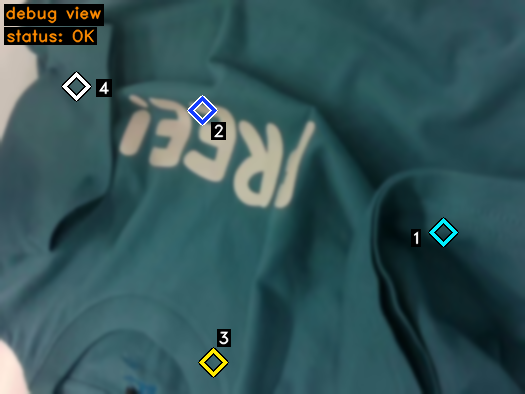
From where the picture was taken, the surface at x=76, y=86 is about 14.9 inches away.
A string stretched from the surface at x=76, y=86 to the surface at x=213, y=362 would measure 9.0 inches.
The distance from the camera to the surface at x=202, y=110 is 12.4 inches.
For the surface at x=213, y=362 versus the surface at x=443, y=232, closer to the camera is the surface at x=443, y=232.
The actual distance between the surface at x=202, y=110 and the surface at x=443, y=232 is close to 6.7 inches.
